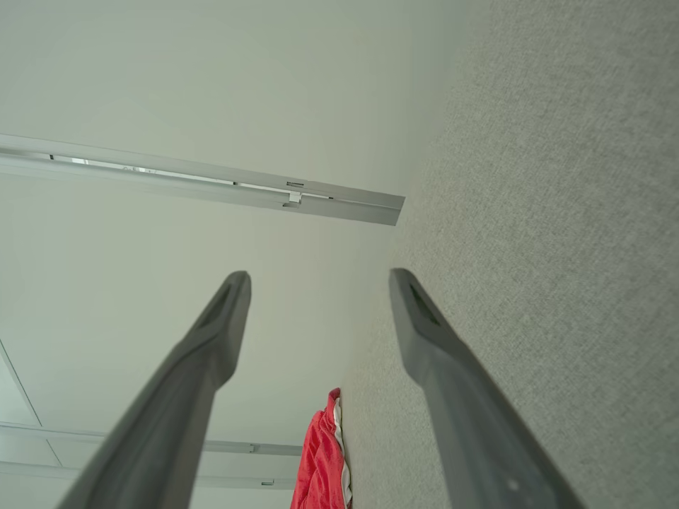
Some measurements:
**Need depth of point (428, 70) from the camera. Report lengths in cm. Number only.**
63.0

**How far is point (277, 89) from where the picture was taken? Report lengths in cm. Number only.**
62.5

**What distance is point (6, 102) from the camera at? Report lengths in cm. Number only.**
58.1

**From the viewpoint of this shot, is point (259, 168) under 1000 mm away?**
Yes

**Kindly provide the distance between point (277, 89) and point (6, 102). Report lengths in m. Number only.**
0.517

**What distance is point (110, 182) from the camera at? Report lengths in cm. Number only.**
69.1

